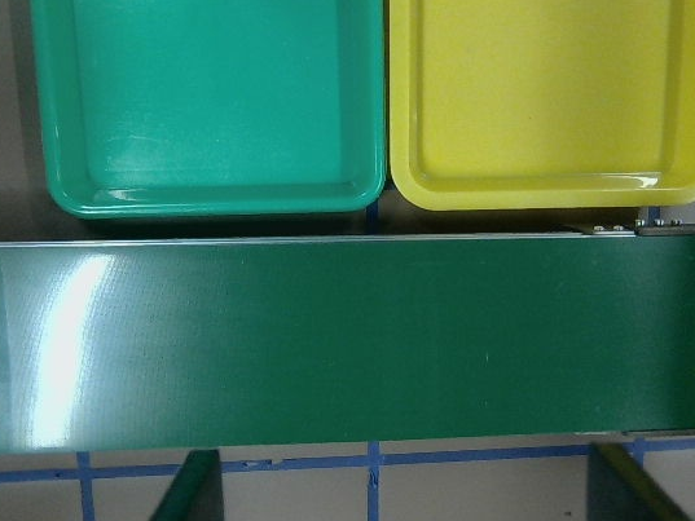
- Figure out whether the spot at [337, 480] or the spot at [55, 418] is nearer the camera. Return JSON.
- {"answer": "spot at [55, 418]"}
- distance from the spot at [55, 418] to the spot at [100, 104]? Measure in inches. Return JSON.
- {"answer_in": 9.2}
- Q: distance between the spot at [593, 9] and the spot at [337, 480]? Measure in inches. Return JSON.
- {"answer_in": 17.3}
